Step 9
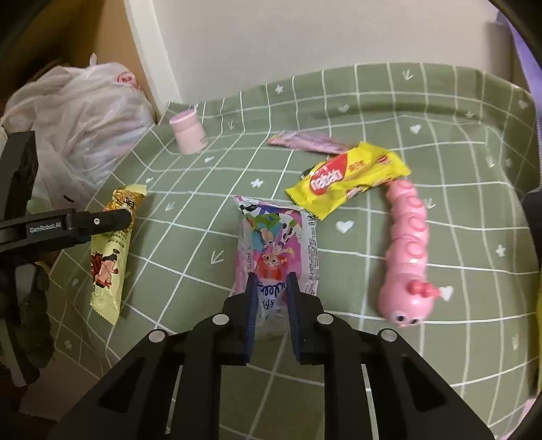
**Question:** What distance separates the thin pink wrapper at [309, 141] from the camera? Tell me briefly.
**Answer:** Approximately 25.1 cm.

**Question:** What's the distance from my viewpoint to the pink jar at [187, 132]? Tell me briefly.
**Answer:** About 29.1 cm from the camera.

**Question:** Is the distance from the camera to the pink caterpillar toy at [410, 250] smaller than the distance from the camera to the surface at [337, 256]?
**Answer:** yep

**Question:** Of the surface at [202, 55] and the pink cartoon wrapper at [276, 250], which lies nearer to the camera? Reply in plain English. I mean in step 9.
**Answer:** The pink cartoon wrapper at [276, 250], by the look of it.

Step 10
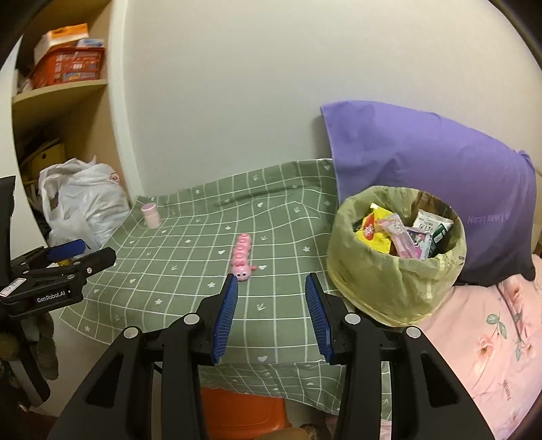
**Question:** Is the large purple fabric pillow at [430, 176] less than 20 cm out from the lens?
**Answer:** nope

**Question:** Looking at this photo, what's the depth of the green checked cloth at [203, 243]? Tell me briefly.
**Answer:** 49.0 cm or so.

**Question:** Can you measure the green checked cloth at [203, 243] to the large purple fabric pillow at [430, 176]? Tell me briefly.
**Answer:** Just about 58.7 cm.

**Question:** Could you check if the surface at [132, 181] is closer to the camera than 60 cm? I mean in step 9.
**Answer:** yep

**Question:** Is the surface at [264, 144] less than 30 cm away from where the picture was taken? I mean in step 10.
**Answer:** nope

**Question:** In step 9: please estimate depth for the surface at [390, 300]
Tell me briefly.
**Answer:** 10.7 cm or so.

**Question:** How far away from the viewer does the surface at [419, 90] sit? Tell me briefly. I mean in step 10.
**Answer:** Close to 39.4 cm.

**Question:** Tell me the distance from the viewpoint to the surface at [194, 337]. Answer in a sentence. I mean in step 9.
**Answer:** That's 6.4 cm.

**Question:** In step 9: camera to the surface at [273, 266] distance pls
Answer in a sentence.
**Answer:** I'd say 12.8 cm.

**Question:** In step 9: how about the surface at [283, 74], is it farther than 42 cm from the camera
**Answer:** nope

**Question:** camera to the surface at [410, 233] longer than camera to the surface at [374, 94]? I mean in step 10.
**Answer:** nope

